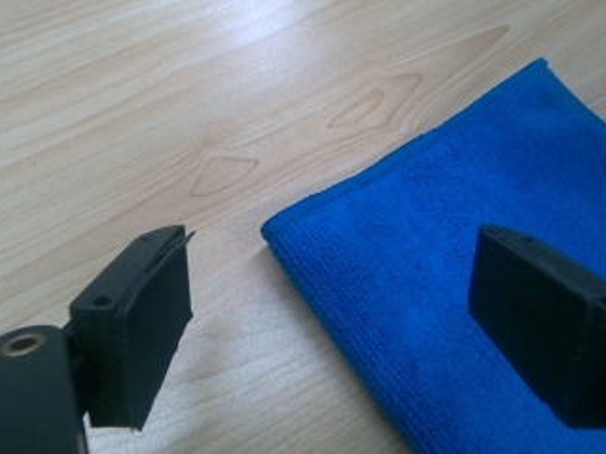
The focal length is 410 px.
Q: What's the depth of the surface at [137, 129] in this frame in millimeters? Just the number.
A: 174
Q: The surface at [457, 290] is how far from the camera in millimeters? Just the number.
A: 149
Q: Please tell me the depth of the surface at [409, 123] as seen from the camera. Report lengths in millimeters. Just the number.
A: 193
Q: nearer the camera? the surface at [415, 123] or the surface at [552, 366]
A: surface at [552, 366]
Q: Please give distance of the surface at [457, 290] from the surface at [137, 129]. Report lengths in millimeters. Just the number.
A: 145
